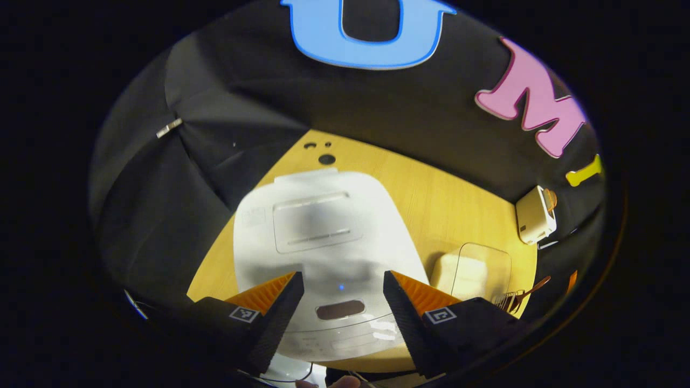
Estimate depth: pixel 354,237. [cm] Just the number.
18.8

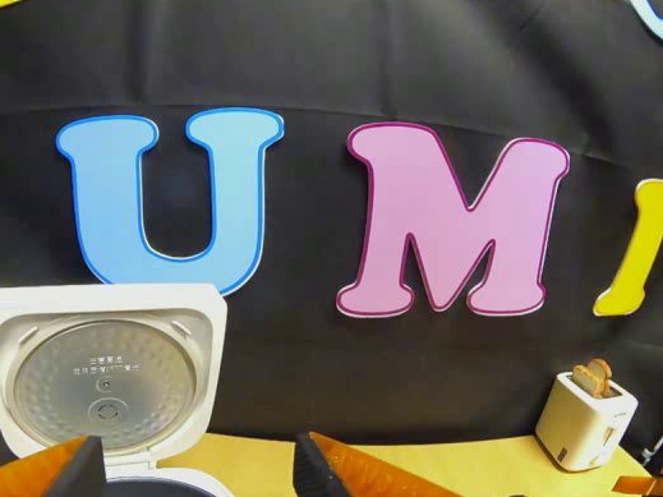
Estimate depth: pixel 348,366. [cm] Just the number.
64.0

